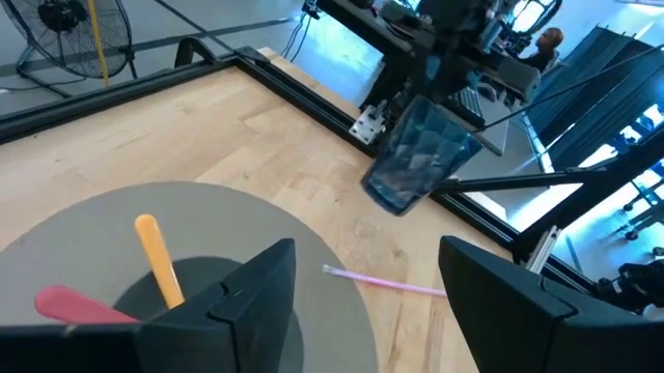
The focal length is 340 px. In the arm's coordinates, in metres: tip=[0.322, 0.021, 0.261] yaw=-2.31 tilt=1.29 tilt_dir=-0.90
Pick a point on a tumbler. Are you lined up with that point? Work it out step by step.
Tumbler: at (417, 155)
Spot straight below the gripper: below the image
Error right in the image: about 0.119 m
Error up in the image: about 0.226 m
Image right, in the arm's axes = (cos(yaw), sin(yaw)) = (cos(-2.31), sin(-2.31)) = (-0.674, -0.739)
Image up, in the arm's axes = (-sin(yaw), cos(yaw)) = (0.739, -0.674)
Move = error right * image right + error up * image up = 0.119 * (-0.674, -0.739) + 0.226 * (0.739, -0.674) = (0.087, -0.240) m
New position = tip + move = (0.322, 0.021) + (0.087, -0.240) = (0.409, -0.219) m
Length of the move = sqrt(0.087^2 + (-0.240)^2) = 0.255 m
Lined up (within 0.02 m)? 0.255 >= 0.02, so no
